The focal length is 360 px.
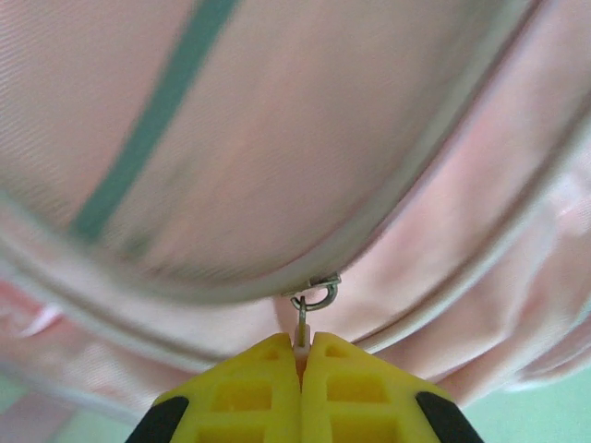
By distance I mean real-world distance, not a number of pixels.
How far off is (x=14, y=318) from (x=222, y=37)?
129mm

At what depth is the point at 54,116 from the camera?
11.4cm

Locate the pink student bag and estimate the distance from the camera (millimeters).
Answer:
[305,157], 123 millimeters

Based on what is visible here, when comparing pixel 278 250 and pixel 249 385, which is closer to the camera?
pixel 249 385

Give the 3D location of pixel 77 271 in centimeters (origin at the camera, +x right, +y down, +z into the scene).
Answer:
(-7.4, 1.7, 12.1)

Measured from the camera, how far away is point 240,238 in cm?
12.5

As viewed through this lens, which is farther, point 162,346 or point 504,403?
point 504,403

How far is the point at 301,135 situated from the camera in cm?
12.1

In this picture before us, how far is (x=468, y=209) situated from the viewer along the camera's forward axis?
130 millimetres

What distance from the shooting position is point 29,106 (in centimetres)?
11.2

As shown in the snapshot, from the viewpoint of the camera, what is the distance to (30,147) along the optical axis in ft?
0.374

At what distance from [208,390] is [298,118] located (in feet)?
0.285

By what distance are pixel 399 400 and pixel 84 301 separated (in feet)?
0.357

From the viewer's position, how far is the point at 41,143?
4.51 inches

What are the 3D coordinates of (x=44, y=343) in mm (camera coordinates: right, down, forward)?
(-99, 48, 141)

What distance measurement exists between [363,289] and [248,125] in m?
0.071

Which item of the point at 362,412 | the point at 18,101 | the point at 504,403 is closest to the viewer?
the point at 362,412

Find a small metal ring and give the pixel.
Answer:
[316, 294]

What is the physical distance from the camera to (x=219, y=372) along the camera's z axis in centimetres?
7.2
